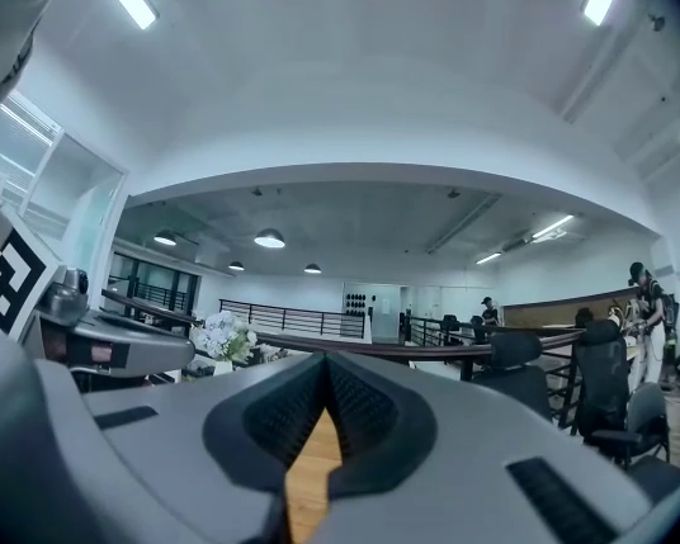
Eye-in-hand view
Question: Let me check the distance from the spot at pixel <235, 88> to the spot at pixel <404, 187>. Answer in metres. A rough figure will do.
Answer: Approximately 3.0 m.

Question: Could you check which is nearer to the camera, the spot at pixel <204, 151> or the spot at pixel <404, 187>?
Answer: The spot at pixel <204, 151>.

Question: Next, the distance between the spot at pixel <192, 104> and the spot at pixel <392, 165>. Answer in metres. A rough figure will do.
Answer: Approximately 2.7 m.

